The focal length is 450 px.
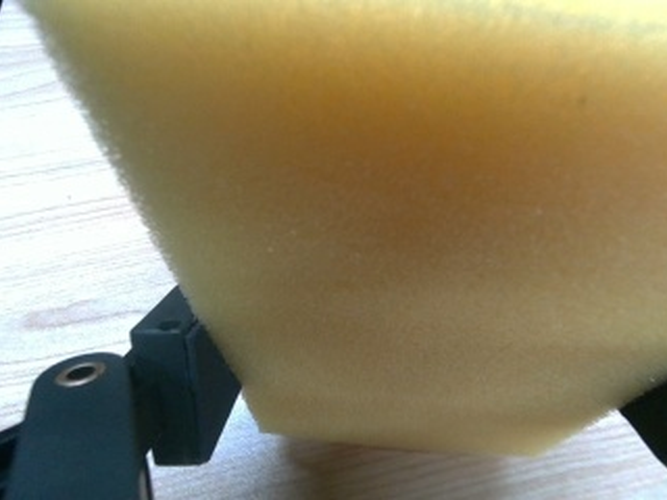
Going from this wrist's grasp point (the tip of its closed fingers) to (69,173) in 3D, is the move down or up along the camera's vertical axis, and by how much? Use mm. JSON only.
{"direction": "up", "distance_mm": 37}

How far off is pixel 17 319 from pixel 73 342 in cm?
2.1

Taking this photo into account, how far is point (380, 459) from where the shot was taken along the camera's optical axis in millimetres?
121

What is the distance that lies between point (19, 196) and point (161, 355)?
0.145 metres

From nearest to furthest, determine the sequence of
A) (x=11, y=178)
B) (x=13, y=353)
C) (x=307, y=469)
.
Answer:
(x=307, y=469)
(x=13, y=353)
(x=11, y=178)

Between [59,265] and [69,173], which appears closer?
[59,265]

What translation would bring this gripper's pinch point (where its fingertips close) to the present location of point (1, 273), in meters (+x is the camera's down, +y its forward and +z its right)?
(0.000, 0.045, -0.128)

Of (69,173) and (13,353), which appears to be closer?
(13,353)

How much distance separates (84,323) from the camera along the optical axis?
0.480 feet

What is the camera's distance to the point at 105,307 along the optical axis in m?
0.149

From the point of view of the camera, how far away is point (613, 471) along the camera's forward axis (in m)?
0.117

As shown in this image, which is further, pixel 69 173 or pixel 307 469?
pixel 69 173

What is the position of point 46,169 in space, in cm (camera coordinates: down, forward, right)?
(-3.1, 18.5, -11.1)

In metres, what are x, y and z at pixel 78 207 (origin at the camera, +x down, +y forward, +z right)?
(-0.016, 0.174, -0.093)

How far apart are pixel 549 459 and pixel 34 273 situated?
0.557ft

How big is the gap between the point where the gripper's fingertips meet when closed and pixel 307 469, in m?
0.057

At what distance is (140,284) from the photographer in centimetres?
15.4

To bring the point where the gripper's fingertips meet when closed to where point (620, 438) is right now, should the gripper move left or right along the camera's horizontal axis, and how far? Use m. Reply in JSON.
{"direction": "right", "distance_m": 0.063}

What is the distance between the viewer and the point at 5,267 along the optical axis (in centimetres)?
15.9

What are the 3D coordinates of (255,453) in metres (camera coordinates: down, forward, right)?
(0.055, 0.123, -0.021)

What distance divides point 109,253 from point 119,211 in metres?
0.019

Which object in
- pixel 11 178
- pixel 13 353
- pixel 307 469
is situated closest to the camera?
pixel 307 469

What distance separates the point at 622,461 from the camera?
4.66 inches

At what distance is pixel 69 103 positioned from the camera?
0.208 meters

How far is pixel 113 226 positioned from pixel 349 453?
0.374 ft

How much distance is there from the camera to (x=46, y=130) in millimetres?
198

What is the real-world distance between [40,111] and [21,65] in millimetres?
39
